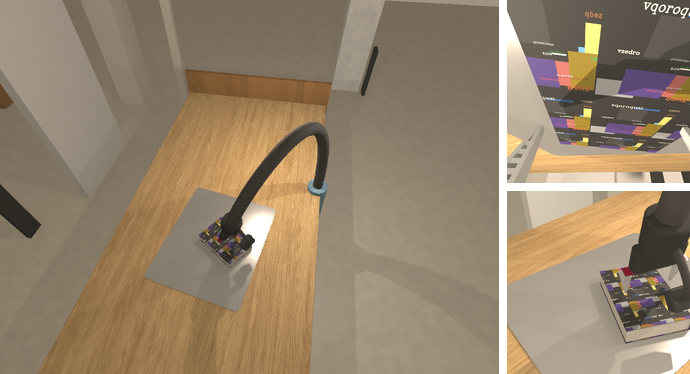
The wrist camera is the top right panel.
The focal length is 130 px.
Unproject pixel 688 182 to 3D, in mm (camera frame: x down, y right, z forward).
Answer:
(1340, 1320, 1954)

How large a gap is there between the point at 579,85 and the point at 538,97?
87 millimetres

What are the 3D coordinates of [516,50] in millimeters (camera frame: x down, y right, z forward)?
(-31, -63, 100)

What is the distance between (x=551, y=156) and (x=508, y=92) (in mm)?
296

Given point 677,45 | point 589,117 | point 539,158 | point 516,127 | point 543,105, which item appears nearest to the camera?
point 677,45

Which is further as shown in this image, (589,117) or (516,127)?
(516,127)

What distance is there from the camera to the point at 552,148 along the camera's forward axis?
1.006ft

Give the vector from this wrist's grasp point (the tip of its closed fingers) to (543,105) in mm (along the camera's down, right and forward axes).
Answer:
(-8, -76, 70)

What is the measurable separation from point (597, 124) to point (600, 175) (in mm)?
1290

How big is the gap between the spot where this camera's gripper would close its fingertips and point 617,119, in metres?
0.02

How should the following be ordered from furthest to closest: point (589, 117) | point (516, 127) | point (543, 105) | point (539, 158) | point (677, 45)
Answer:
point (539, 158) → point (516, 127) → point (543, 105) → point (589, 117) → point (677, 45)

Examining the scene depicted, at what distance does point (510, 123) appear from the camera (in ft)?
0.68

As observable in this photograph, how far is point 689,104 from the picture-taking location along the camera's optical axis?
0.285 feet

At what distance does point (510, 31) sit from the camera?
0.09 metres

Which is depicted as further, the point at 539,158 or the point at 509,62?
the point at 539,158

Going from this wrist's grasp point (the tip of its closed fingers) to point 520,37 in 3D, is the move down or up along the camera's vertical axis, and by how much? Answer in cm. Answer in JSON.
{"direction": "up", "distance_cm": 4.8}

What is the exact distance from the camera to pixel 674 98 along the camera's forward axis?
0.273 ft

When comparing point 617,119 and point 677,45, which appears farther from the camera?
point 617,119

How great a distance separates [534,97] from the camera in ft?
0.48

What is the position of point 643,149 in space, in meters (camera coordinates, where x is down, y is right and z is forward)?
(0.073, 0.057, 0.166)

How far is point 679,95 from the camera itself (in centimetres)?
8.1

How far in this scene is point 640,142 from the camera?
147 mm

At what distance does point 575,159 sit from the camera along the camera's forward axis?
391mm

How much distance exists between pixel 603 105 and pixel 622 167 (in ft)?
1.40

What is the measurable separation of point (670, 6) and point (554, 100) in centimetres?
8.1

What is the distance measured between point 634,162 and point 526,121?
30.6 cm

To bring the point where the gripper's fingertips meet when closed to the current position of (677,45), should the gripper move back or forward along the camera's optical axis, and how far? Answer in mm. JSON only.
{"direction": "back", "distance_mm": 34}
